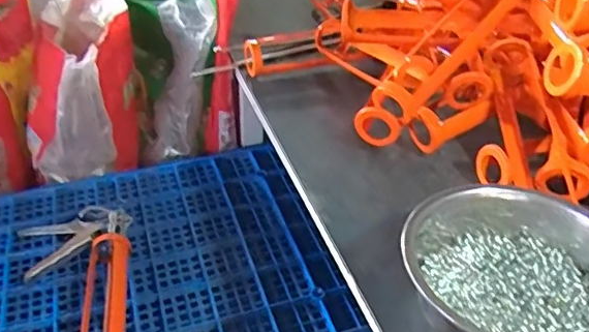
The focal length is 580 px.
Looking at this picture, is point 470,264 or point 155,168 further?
point 155,168

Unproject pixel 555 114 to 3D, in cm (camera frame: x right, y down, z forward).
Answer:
(27.2, -5.3, 62.0)

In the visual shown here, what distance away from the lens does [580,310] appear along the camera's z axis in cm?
48.5

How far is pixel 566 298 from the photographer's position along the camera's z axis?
1.634 ft

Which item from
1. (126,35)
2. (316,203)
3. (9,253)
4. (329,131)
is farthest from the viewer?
(126,35)

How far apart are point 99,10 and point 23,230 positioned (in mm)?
476

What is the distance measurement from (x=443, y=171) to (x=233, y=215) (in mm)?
367

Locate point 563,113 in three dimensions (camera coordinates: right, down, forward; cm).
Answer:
(28.1, -5.5, 62.2)

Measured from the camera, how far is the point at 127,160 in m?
1.071

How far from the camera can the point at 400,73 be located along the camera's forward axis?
67.1 cm

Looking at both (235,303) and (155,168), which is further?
(155,168)

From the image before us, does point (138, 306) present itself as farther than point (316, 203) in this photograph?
Yes

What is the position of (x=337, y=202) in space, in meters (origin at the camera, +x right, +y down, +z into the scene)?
(0.047, 0.040, 0.638)

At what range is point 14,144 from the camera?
1114mm

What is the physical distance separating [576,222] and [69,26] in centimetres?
104.0

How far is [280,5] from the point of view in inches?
48.63

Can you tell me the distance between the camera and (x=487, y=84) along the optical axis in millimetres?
677

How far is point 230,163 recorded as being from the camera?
1.026 meters

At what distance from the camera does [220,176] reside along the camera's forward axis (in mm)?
996

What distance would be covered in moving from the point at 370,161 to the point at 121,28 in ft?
1.617

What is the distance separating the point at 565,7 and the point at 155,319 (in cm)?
61.1

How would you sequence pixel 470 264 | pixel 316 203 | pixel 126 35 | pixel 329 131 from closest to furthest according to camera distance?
1. pixel 470 264
2. pixel 316 203
3. pixel 329 131
4. pixel 126 35

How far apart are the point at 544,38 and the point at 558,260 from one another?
298 mm
